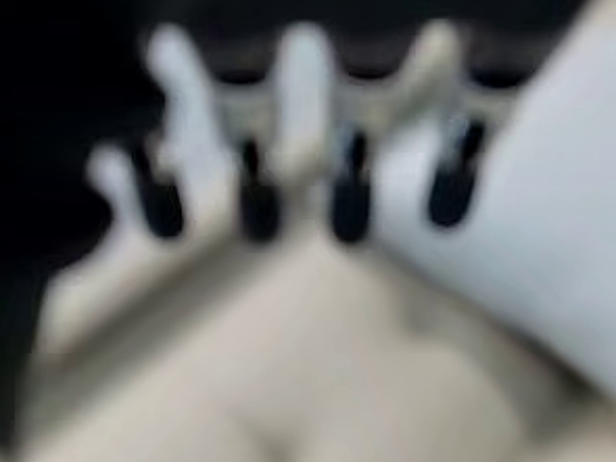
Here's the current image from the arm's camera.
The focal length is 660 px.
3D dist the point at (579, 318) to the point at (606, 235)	67mm
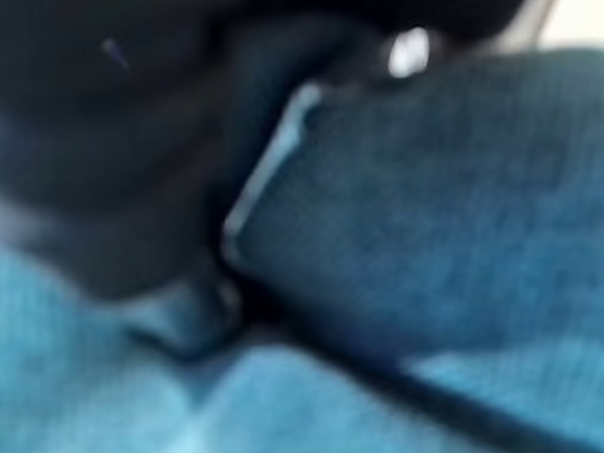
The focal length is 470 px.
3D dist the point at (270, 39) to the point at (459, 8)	30mm
